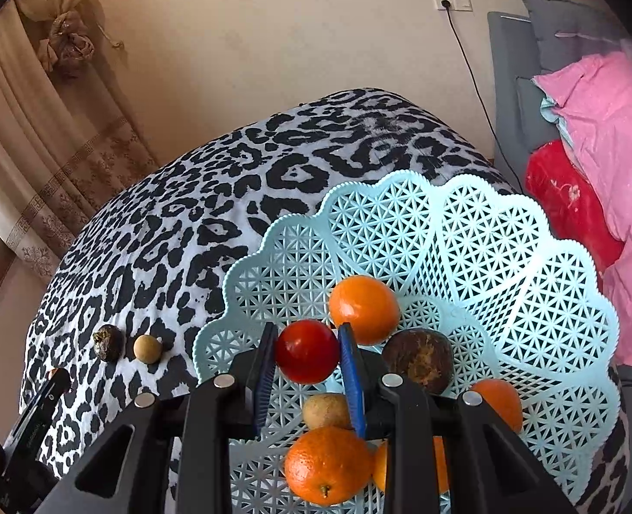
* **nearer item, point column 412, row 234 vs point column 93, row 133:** Point column 412, row 234
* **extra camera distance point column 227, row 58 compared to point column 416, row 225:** 0.654 m
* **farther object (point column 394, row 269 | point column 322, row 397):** Point column 394, row 269
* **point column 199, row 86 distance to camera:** 0.894 m
